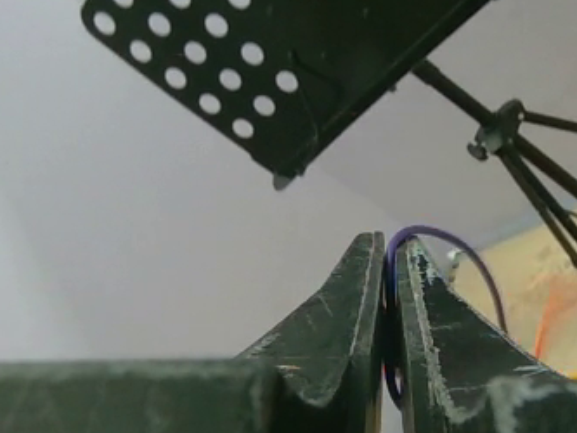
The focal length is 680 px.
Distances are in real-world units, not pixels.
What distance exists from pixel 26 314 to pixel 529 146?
0.66m

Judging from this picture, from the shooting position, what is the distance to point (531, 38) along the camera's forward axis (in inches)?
32.41

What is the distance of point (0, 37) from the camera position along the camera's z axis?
3.409 feet

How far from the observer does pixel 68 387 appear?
0.04m

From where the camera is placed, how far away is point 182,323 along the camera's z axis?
102.2 cm

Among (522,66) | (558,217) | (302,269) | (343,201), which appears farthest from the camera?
(343,201)

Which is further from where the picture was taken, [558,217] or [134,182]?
[134,182]

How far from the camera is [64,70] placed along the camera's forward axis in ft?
3.50

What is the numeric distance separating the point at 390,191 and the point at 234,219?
0.923 feet

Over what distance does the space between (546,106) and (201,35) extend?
48.9 cm

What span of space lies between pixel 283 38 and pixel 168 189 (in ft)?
1.58

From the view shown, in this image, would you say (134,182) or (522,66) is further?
(134,182)

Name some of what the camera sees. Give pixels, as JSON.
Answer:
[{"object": "purple wire", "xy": [439, 236]}]

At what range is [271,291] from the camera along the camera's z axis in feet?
3.60

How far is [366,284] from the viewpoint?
0.11m

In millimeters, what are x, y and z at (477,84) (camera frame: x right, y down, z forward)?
(263, -185, 919)

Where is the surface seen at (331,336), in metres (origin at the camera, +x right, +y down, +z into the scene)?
(0.006, 0.016, 0.091)

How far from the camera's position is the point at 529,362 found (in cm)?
8.1
